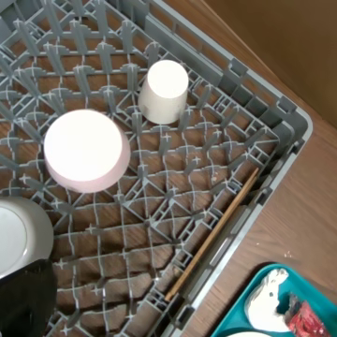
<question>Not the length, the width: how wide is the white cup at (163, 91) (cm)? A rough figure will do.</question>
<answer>approx. 6 centimetres</answer>
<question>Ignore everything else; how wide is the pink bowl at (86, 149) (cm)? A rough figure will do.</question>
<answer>approx. 11 centimetres</answer>
